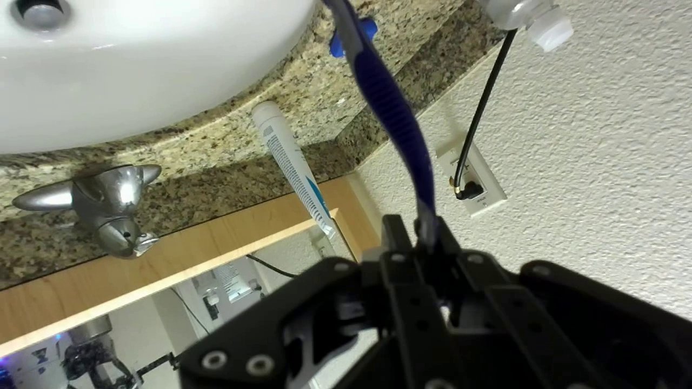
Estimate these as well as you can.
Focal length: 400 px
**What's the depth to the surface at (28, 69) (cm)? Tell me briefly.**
Maybe 43.8cm.

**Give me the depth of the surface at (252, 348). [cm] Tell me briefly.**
Estimated at 8.7cm.

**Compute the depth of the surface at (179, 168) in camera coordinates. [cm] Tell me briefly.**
Roughly 59.0cm from the viewpoint.

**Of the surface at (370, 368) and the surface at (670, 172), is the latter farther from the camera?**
Yes

